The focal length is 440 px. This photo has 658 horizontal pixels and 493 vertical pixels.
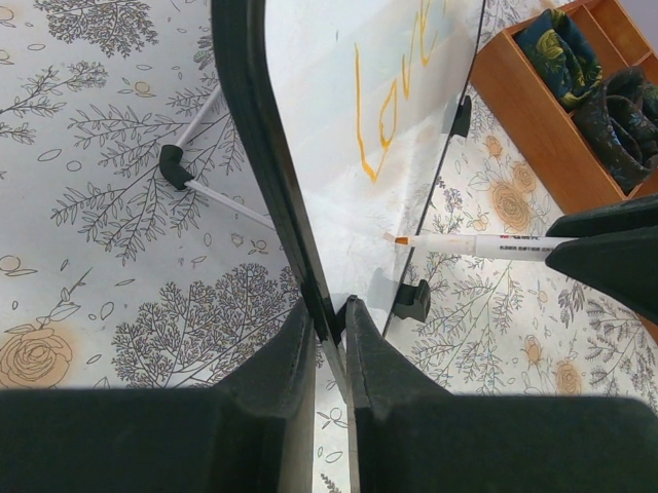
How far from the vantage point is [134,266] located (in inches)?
8.49

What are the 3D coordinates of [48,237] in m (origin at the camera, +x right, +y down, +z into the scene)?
(-0.128, -0.004, 0.204)

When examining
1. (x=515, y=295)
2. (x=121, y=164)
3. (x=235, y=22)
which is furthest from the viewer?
(x=515, y=295)

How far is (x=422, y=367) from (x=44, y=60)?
0.269 meters

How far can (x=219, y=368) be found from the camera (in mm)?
216

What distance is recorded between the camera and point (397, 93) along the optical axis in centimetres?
14.0

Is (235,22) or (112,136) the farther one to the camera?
(112,136)

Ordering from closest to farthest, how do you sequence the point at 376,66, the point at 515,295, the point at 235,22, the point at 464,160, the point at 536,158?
1. the point at 235,22
2. the point at 376,66
3. the point at 515,295
4. the point at 464,160
5. the point at 536,158

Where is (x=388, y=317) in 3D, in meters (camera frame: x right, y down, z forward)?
(0.034, 0.041, 0.253)

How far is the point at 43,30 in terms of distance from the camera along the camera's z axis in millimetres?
237

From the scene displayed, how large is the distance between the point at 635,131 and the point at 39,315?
460 mm

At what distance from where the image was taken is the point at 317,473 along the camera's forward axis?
219mm

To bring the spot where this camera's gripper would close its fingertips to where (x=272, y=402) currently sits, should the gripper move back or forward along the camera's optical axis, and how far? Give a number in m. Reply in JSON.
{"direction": "back", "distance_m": 0.081}

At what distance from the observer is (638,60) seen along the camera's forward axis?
494 millimetres

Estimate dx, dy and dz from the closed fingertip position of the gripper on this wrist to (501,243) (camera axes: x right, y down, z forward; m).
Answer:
(0.070, -0.021, 0.032)

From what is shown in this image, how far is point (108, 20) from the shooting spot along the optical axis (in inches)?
10.11

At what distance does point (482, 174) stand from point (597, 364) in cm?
17.6

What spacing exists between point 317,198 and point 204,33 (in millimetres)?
235

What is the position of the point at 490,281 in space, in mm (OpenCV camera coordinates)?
(119, 26, 320)

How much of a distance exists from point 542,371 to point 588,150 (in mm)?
182

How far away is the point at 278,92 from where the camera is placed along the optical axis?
0.249 ft

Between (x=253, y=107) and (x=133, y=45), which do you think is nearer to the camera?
(x=253, y=107)

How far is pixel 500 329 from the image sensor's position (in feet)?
1.010

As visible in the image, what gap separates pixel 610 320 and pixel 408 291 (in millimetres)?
227

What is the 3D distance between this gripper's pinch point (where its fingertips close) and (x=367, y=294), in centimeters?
2.4

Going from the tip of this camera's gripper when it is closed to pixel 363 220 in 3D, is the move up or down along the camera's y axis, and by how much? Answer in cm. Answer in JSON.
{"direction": "up", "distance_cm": 2.9}
